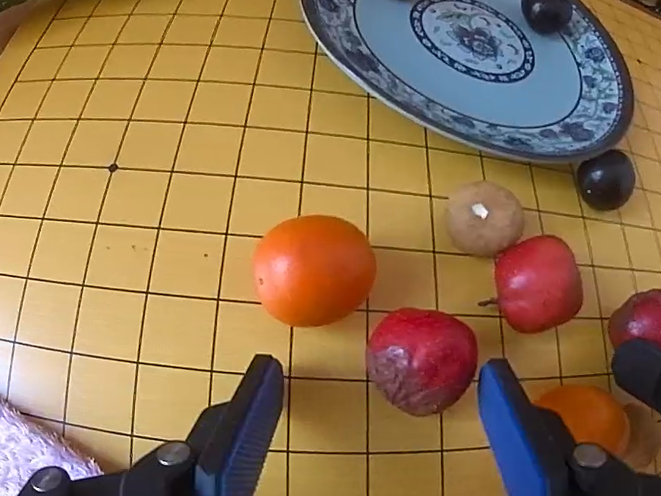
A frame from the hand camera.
Is the orange located at (313, 264) too wide for the jaws at an opening of 0.05 meters?
(a) Yes (b) No
Answer: b
The bruised red fruit located at (423, 354) is fixed in place. Closer to the camera or farther from it: which way does the big blue-and-white floral plate located at (455, 56) have to go to reach it?
(a) closer (b) farther
Answer: a
Which way, up or down in the image, would the orange located at (313, 264) have to slide to end up at the big blue-and-white floral plate located at (455, 56)?
(a) up (b) down
Answer: a
Is the yellow gridded board located at (141, 132) on the right-hand or left-hand side of the big blue-and-white floral plate located at (455, 56) in this picture?
(a) right (b) left
Answer: b
If the orange located at (313, 264) marks the destination, how far should the bruised red fruit located at (423, 354) travel left/right, up/down and forward/back as the camera sees it?
(a) right: 0.028 meters / up: 0.023 meters / forward: 0.001 meters (b) left: 0.028 meters / up: 0.023 meters / forward: 0.001 meters (c) left: 0.028 meters / down: 0.023 meters / forward: 0.001 meters (d) right: 0.028 meters / down: 0.023 meters / forward: 0.001 meters
Answer: b
